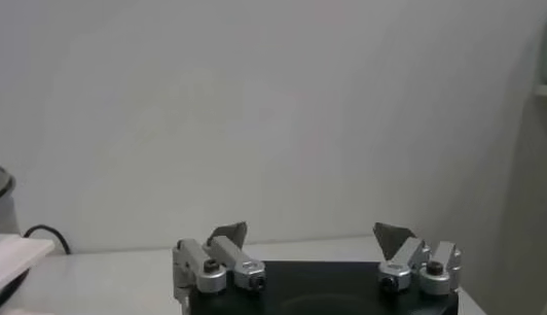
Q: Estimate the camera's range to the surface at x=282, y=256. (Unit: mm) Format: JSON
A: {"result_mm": 580}
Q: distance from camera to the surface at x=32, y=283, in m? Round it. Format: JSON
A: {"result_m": 0.55}
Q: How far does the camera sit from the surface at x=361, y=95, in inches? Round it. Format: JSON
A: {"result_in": 22}
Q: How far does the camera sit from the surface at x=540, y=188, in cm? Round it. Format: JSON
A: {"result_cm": 62}
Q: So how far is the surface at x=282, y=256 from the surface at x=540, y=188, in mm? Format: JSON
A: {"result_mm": 516}
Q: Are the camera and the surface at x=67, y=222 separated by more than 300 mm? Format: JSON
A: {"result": true}
